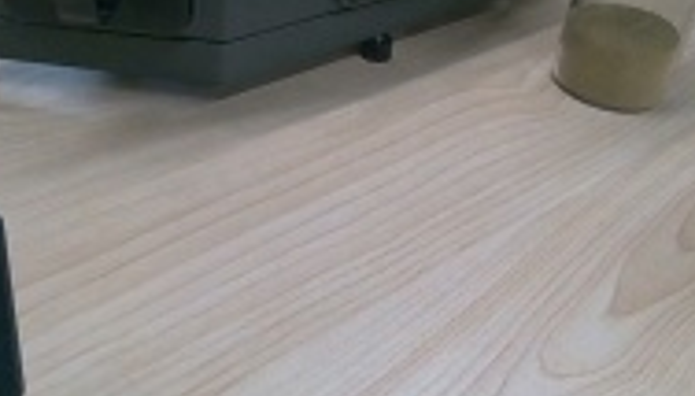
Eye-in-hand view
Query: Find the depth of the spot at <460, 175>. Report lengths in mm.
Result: Roughly 433 mm from the viewpoint.
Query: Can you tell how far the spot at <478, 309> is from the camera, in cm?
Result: 35.1 cm from the camera.
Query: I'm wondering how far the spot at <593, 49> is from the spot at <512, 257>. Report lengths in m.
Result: They're about 0.185 m apart.
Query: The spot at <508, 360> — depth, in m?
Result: I'd estimate 0.328 m.
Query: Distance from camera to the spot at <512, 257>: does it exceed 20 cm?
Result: yes
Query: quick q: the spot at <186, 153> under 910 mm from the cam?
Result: yes
